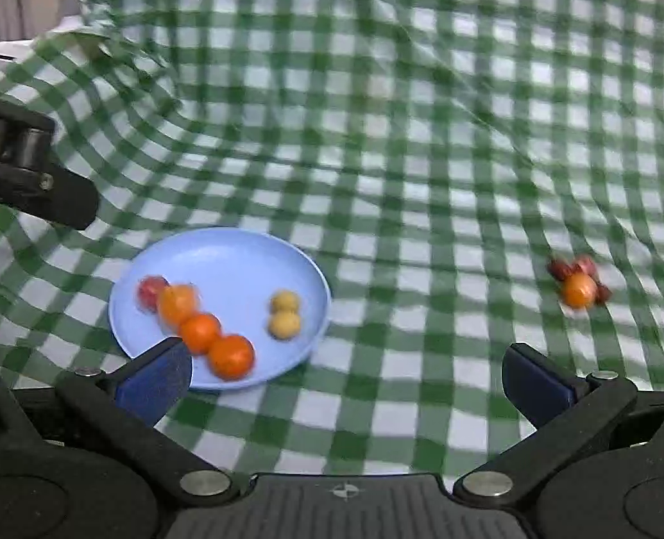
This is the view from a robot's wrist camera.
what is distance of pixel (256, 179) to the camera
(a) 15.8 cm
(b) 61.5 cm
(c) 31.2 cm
(b) 61.5 cm
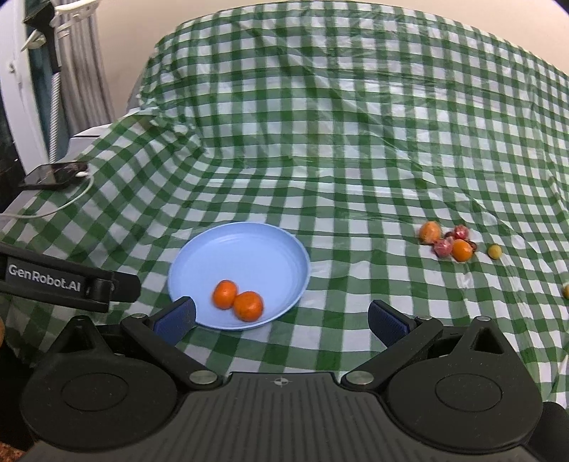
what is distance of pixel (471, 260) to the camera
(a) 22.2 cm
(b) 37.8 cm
(b) 37.8 cm
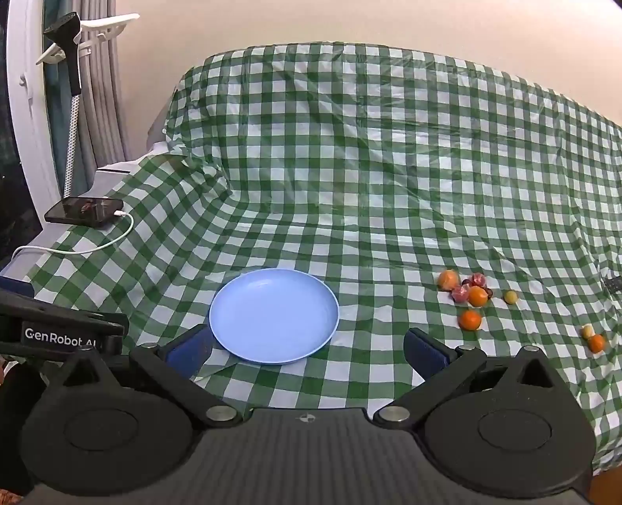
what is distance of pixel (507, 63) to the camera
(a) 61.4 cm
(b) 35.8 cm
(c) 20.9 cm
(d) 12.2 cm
(a) 61.4 cm
